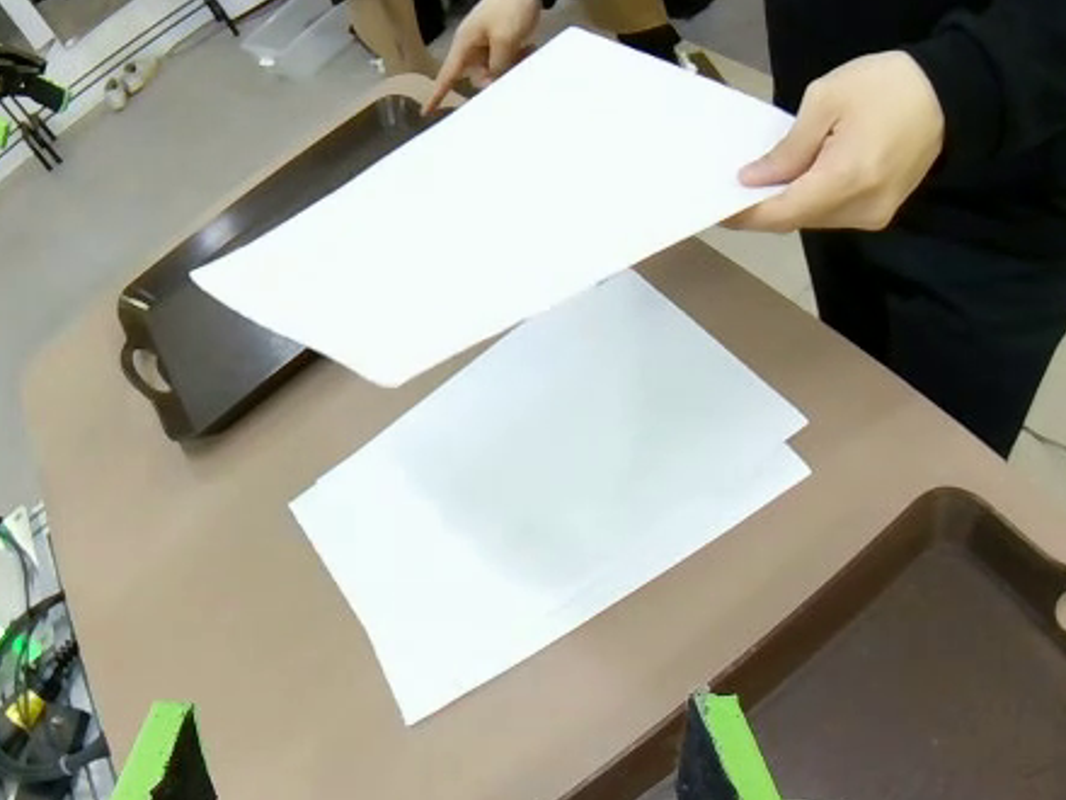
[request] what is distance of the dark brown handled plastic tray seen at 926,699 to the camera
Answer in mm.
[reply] 403
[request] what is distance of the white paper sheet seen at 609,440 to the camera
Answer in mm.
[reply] 586
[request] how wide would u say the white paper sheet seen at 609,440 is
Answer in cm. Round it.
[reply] 32
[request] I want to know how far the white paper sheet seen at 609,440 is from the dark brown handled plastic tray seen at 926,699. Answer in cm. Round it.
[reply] 27
